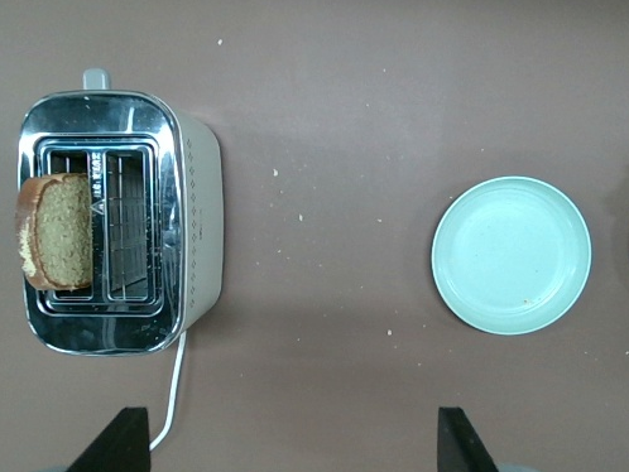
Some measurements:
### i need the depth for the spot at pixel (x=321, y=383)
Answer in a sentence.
I'd say 647 millimetres.

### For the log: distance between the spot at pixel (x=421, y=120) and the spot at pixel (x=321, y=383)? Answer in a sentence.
My estimate is 364 millimetres.

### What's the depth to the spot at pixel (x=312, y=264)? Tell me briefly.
Estimated at 634 millimetres.

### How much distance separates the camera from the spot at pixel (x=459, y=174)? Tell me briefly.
Approximately 617 millimetres.

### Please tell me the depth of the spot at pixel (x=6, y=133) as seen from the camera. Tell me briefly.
About 635 millimetres from the camera.

